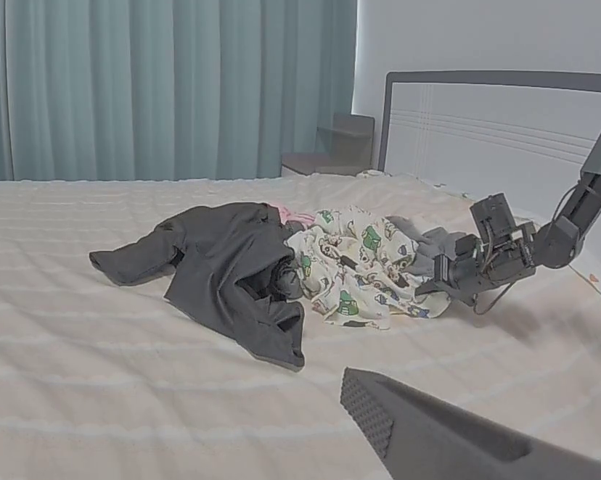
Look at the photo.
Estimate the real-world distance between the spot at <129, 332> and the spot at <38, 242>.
Around 42 cm.
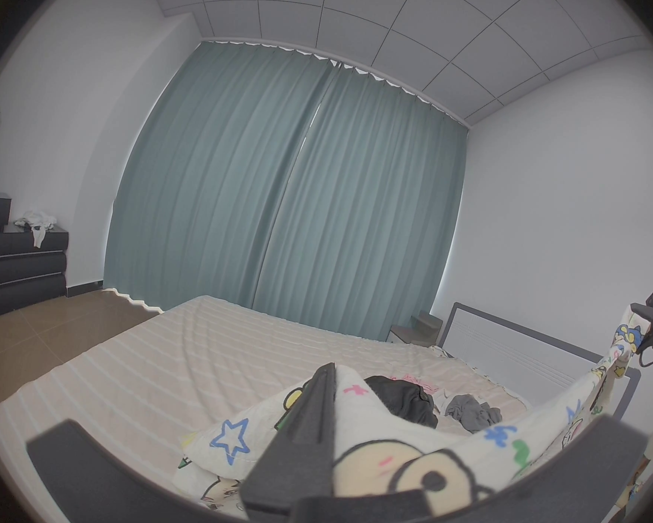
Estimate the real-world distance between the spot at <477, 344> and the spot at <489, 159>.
Around 174 cm.
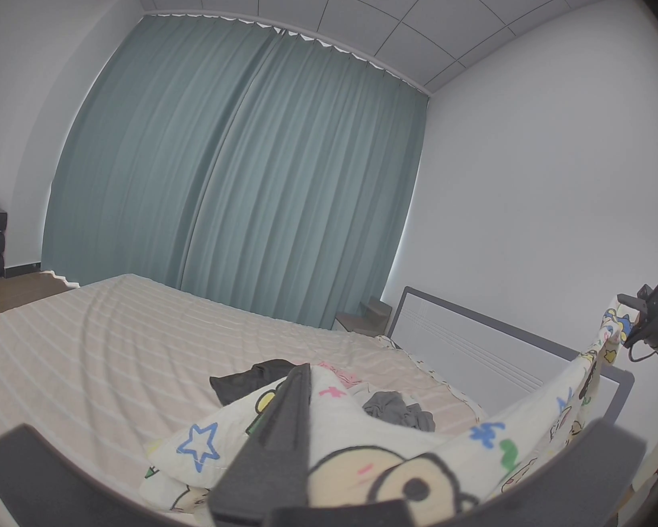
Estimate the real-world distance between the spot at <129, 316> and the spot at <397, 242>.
Around 199 cm.
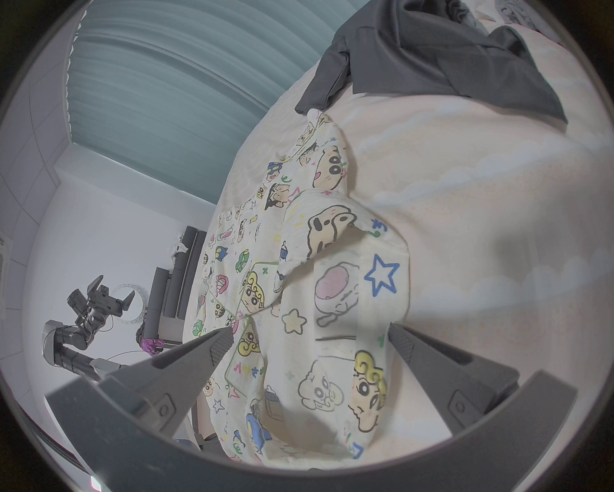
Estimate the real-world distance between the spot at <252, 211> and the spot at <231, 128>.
Around 146 cm.
